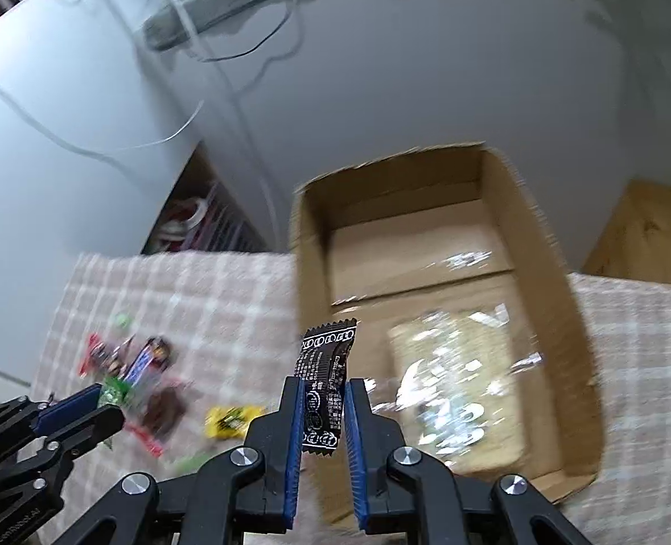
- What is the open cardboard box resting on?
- The box is resting on a checked cloth.
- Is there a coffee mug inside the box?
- No, there isn't.
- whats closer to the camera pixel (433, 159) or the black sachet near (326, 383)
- It looks like the black sachet near (326, 383) is nearer.
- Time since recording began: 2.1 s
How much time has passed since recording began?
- 2.1 s
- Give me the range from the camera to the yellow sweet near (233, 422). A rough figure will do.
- It's about 25 centimeters away.
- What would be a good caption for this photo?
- A robot gripper holds a small wrapped item near an open box on a table.
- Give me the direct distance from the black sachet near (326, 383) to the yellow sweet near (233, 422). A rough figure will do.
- Just about 17 centimeters.
